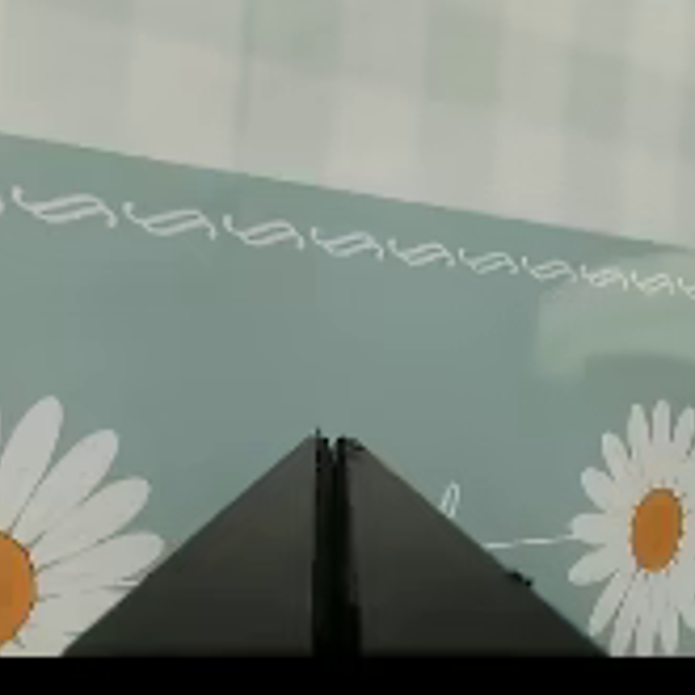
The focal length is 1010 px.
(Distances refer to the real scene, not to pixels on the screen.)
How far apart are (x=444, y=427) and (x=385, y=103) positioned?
12.5cm

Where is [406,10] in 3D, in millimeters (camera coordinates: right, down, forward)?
(22, -124, 369)

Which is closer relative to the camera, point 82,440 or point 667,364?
point 82,440

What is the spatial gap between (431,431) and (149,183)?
0.478 ft

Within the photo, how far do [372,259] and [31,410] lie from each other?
134 millimetres

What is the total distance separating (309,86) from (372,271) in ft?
0.23

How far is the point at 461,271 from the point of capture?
393mm

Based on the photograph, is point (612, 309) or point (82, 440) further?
point (612, 309)

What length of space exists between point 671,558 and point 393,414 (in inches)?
7.23

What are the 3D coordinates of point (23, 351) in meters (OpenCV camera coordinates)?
(-0.095, 0.001, 0.296)

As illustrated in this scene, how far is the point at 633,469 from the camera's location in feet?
1.50

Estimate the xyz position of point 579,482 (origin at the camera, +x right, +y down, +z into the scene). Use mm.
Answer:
(100, 58, 438)

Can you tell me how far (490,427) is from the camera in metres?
0.41

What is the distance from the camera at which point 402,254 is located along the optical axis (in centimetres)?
37.6

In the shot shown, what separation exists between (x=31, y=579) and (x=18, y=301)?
0.269 feet

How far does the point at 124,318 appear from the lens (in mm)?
314

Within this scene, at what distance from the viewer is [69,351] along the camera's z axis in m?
0.30

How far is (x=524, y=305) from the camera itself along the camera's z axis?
1.358ft

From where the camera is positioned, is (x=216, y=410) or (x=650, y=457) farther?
(x=650, y=457)

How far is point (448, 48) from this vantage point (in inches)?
15.04

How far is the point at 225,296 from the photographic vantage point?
33.4cm
